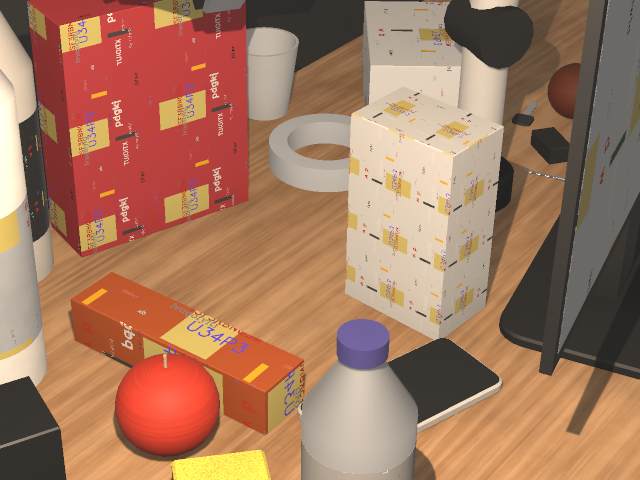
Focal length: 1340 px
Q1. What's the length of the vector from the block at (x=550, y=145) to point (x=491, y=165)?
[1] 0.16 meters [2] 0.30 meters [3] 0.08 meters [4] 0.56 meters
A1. 2

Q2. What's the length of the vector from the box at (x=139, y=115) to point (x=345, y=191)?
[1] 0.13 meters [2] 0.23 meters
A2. 2

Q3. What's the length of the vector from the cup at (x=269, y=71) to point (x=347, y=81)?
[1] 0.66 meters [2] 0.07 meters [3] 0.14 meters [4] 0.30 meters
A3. 3

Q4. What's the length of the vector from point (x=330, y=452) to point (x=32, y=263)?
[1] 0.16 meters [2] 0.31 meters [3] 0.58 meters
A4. 2

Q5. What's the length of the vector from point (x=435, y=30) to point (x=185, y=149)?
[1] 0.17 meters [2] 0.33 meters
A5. 2

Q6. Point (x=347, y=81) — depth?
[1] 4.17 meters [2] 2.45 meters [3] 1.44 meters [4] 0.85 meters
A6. 3

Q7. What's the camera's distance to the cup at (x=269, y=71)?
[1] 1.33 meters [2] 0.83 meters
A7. 1

